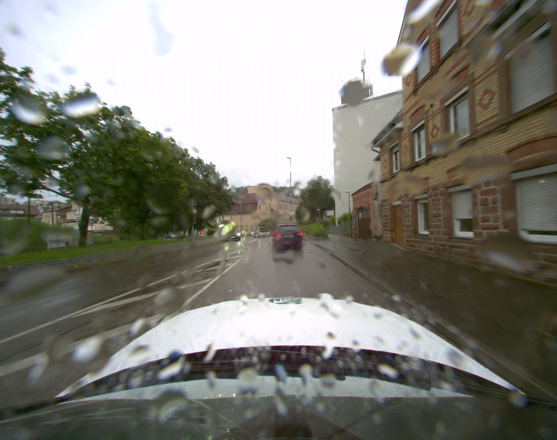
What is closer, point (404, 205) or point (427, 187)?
point (427, 187)

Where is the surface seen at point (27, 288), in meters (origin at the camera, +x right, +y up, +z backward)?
(-6.19, -1.68, -5.06)

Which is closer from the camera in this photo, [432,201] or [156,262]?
[432,201]

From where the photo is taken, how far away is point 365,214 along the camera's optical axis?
52.1 ft

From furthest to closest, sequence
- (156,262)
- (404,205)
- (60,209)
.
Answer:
(60,209), (404,205), (156,262)

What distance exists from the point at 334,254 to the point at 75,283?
27.0 ft

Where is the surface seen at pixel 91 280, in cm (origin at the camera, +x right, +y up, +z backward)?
(-532, -169, -580)

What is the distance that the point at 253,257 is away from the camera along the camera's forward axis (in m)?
8.98

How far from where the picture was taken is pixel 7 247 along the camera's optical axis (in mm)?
15164

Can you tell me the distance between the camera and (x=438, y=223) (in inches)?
286

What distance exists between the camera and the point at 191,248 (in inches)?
576

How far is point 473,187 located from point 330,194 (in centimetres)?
5716

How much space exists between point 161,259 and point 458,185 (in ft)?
38.2

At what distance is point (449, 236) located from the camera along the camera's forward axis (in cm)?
681

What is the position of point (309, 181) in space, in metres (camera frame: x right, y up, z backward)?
(8.42, 11.60, -65.98)

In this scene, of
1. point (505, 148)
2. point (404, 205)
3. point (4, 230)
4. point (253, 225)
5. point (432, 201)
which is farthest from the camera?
point (253, 225)

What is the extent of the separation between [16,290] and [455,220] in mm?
12174

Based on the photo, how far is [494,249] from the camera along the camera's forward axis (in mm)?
5337

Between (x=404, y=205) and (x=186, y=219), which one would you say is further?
(x=186, y=219)

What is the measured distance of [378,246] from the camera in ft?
35.4

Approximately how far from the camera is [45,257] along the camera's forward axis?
23.5 ft

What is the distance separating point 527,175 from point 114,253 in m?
13.8

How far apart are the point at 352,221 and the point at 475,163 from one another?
11685 millimetres
